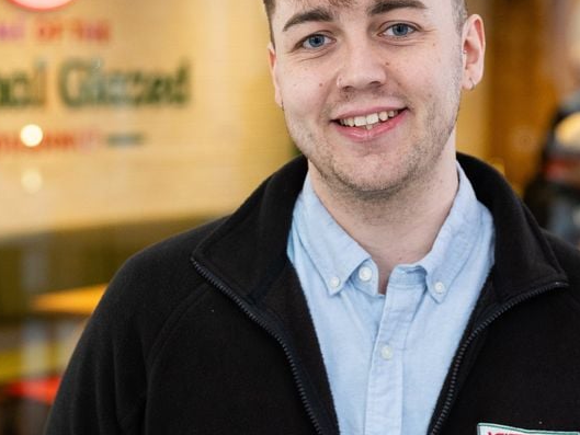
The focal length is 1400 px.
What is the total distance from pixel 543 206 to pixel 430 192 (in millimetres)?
3950

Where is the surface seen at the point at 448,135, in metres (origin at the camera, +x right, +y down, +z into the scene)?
(0.18, -0.10, 1.62)

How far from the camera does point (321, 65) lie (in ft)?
5.19

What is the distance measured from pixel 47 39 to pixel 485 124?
1886 millimetres

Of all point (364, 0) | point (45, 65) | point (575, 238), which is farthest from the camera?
point (575, 238)

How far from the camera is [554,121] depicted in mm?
5593

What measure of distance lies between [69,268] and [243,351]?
318cm

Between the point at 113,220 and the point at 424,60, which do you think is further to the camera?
the point at 113,220

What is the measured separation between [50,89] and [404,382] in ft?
10.3

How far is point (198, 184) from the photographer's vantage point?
16.5ft

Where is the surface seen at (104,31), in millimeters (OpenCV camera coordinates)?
(-619, -622, 4639)

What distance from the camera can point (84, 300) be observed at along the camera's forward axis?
4.71m

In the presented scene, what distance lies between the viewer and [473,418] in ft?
5.17

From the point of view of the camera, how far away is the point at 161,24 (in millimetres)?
4828

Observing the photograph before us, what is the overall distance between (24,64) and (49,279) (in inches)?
28.9

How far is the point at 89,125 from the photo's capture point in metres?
4.67

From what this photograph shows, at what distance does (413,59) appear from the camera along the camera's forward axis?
1558mm

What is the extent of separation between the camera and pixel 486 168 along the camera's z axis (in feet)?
5.88

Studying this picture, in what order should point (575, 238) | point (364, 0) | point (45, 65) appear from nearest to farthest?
1. point (364, 0)
2. point (45, 65)
3. point (575, 238)

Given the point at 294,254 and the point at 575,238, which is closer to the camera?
the point at 294,254

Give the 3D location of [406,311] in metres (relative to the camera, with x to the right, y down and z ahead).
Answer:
(0.13, 0.11, 1.62)

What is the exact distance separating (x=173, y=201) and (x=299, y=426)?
3.42 metres

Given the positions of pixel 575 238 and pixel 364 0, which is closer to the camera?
pixel 364 0
